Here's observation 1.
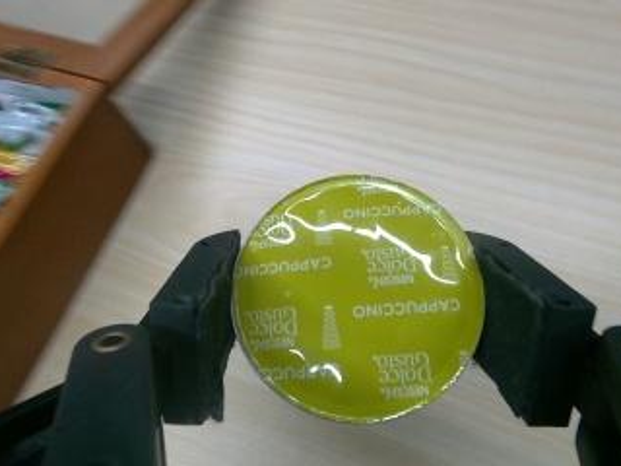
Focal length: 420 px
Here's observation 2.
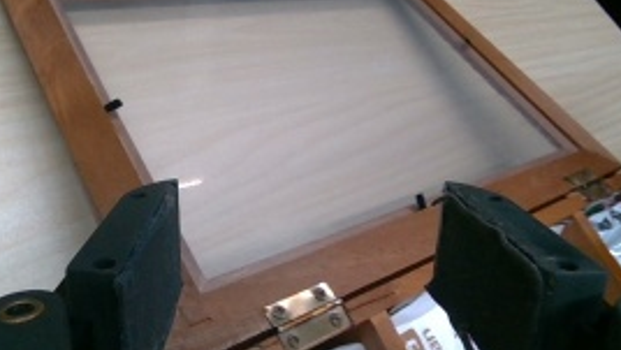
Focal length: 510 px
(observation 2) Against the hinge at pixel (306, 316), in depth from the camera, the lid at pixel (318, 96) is farther.
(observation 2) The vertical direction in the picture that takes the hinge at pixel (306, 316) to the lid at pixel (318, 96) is up.
